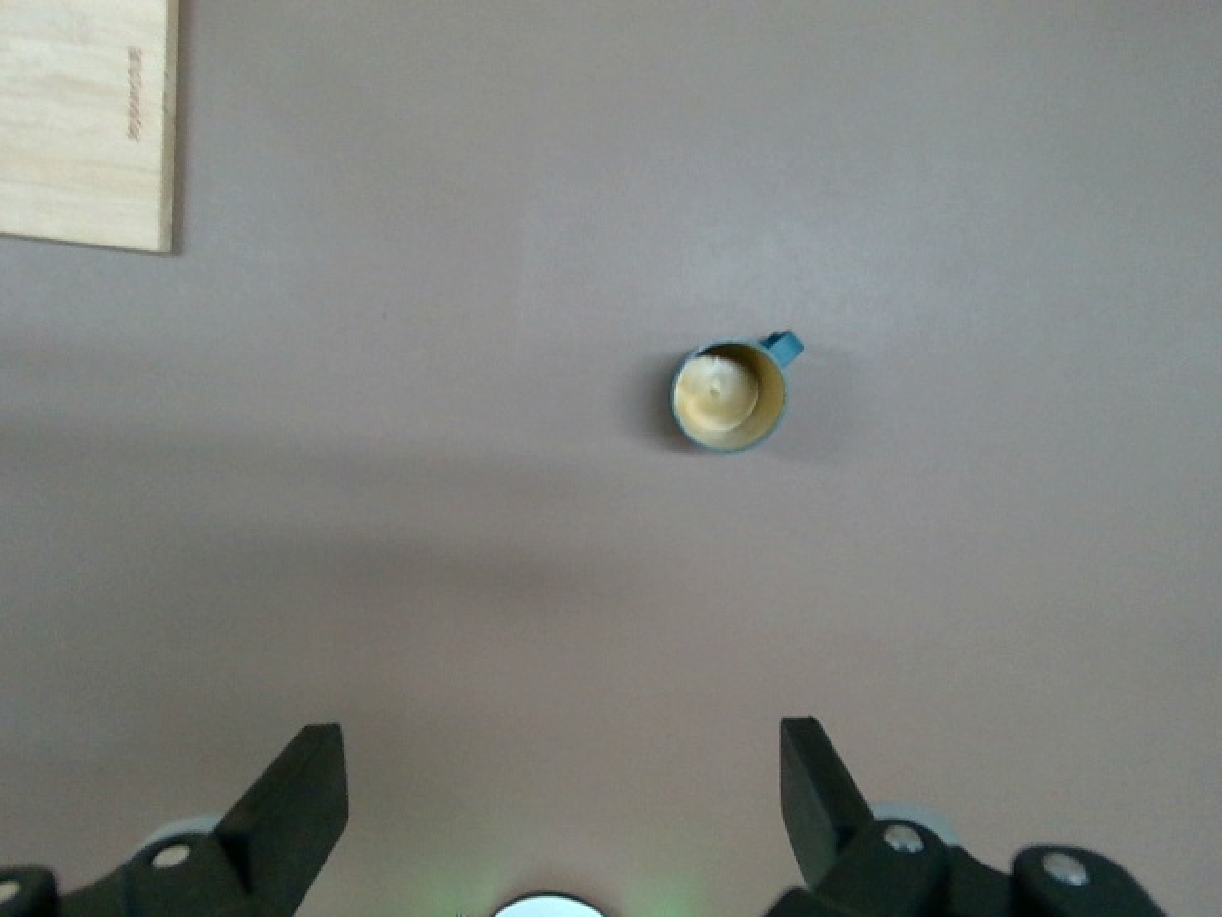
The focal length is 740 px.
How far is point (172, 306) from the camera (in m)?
0.628
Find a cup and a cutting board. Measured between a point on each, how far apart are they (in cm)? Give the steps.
Cup: at (728, 390), depth ≈ 61.8 cm
Cutting board: at (86, 65), depth ≈ 58.9 cm
Difference in the image plane ≈ 57.9 cm
Depth difference = 61.8 − 58.9 = 2.9 cm
Distance = √(difference in the image plane² + depth difference²) = √(57.9² + 2.9²) = 58.0 cm
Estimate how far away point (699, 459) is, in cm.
62.8
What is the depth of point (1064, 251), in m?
0.589
